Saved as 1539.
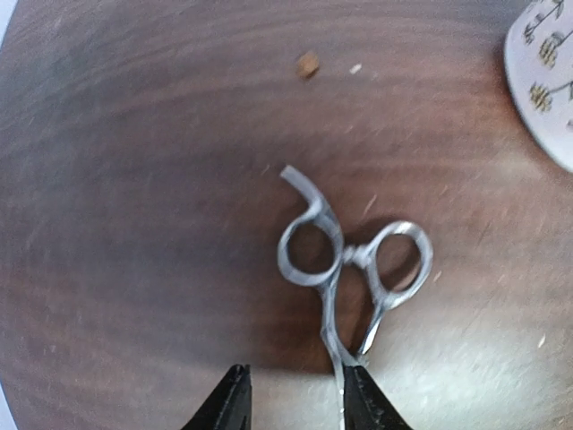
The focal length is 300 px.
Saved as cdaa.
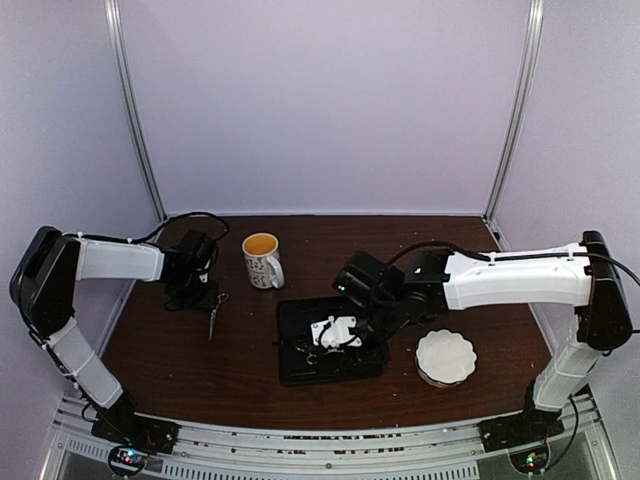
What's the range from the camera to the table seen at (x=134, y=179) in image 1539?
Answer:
123 mm
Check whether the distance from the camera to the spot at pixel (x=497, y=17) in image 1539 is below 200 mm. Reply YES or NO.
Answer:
YES
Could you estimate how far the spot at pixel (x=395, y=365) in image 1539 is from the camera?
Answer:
112 mm
